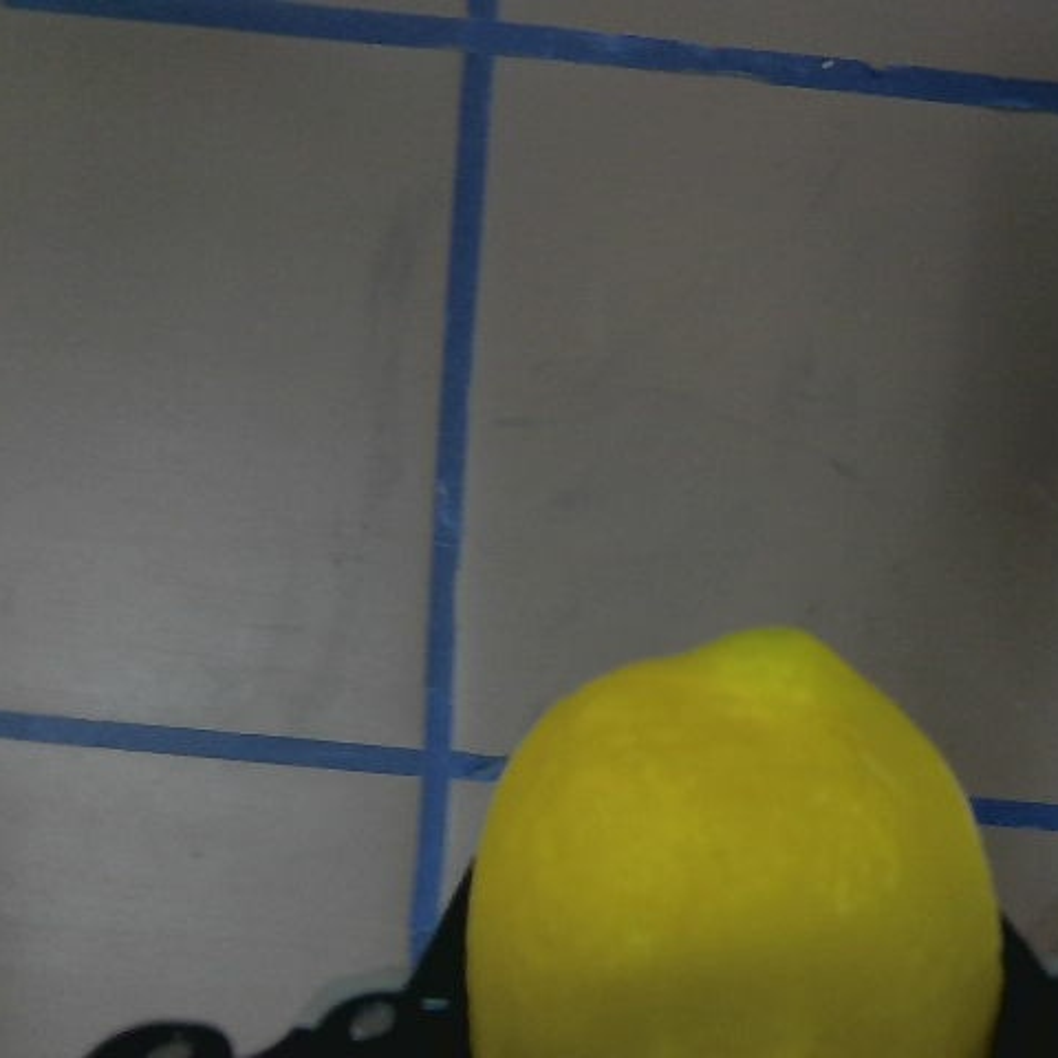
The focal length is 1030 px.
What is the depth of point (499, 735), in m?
0.35
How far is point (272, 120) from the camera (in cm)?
32.4
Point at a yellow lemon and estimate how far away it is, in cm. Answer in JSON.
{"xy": [732, 860], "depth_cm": 12.1}
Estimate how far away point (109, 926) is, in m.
0.36
